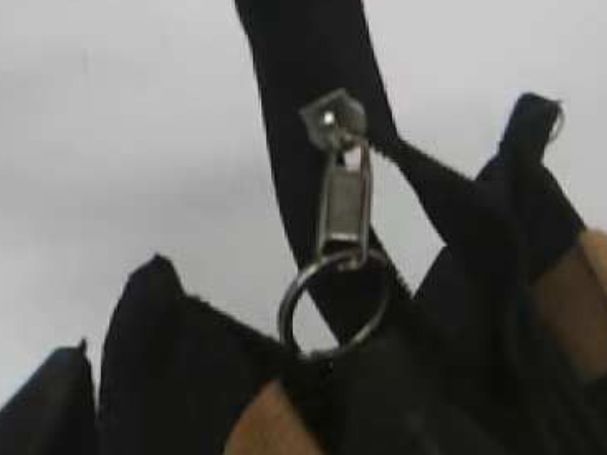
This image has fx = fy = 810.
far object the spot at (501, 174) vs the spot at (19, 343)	the spot at (19, 343)
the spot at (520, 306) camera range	18cm
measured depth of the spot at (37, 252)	38cm
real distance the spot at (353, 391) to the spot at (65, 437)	4cm
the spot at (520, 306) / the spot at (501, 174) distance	4cm
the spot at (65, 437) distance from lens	10cm
